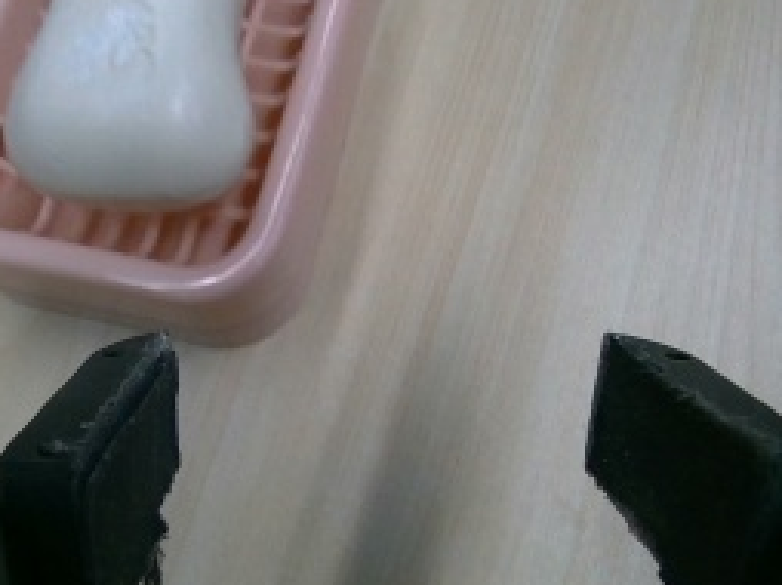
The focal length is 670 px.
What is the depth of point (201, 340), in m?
0.16
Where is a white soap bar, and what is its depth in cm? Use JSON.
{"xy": [127, 121], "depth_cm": 12.6}
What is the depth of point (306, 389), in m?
0.16
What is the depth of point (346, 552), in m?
0.15
